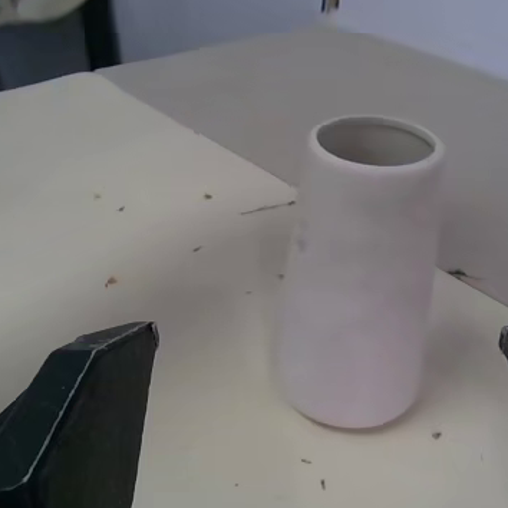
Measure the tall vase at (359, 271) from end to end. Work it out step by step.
Actual span ~ 14.8 cm
Edges: (338, 426), (380, 118)
Span in the image = sqrt((380 - 338)**2 + (426 - 118)**2) = 311 px
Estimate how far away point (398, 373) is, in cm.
26.9
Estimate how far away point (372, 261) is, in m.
0.231
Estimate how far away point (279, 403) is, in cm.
30.2
